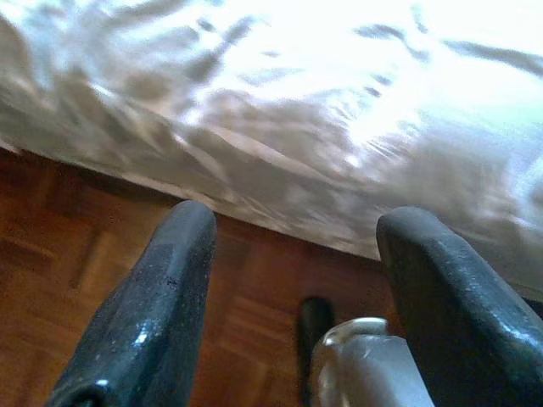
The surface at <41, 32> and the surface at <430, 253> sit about 38.2 cm from each other.
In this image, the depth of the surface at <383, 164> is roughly 29.2 cm.
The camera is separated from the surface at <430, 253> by 7.4 cm.
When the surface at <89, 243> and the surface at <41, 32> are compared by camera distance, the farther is the surface at <89, 243>.
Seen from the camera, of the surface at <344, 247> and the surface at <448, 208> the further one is the surface at <344, 247>.
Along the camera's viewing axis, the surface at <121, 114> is 32.8 cm out.
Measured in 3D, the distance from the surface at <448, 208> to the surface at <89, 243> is 73.2 cm.
